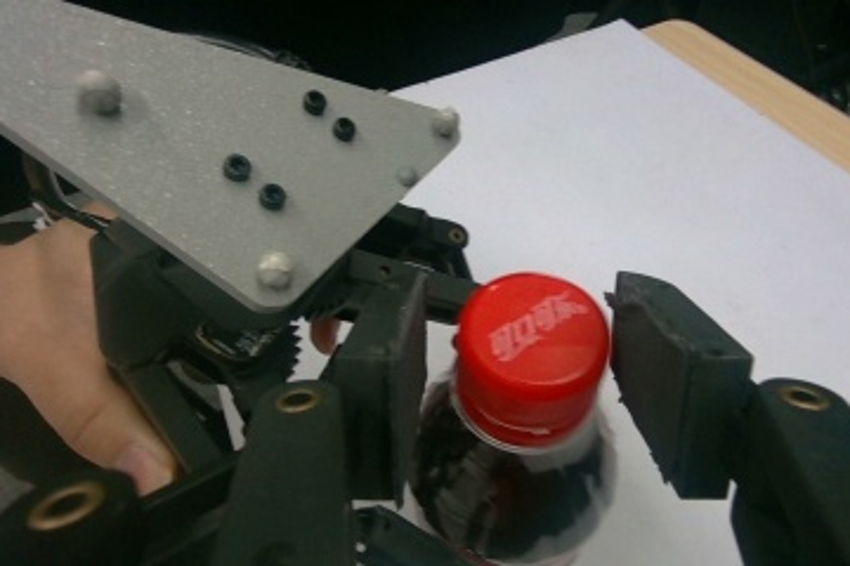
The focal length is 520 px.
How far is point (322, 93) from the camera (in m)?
0.082
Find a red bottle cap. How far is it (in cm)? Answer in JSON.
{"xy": [534, 328], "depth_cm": 8.7}
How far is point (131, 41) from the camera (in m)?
0.069
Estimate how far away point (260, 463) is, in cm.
6.8
